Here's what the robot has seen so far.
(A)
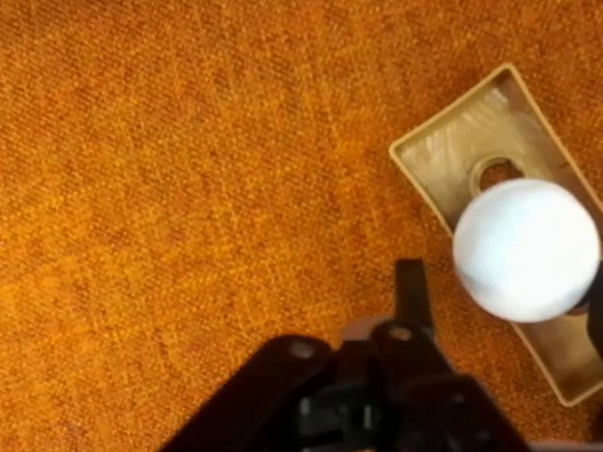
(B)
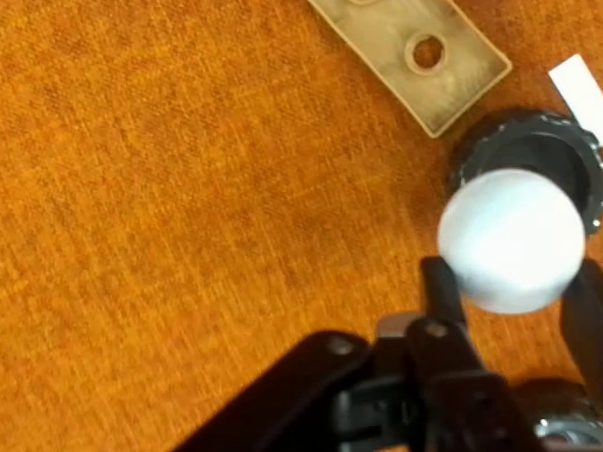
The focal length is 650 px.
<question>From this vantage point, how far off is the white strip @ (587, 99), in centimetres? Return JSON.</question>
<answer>{"answer_cm": 24.8}</answer>
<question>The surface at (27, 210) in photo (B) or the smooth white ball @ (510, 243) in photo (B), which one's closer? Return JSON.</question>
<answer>{"answer": "smooth white ball @ (510, 243) in photo (B)"}</answer>
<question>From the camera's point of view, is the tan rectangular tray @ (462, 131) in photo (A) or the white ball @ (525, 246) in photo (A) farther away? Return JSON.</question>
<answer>{"answer": "tan rectangular tray"}</answer>
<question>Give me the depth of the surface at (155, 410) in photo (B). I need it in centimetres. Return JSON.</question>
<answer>{"answer_cm": 30.6}</answer>
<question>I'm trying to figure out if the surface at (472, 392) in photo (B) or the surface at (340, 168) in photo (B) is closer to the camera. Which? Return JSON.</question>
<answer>{"answer": "surface at (472, 392) in photo (B)"}</answer>
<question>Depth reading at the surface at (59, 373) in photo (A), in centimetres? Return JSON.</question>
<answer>{"answer_cm": 22.4}</answer>
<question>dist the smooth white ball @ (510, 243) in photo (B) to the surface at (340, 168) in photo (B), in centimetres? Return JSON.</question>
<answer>{"answer_cm": 12.6}</answer>
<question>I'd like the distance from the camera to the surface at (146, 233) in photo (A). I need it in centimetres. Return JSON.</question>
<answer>{"answer_cm": 21.3}</answer>
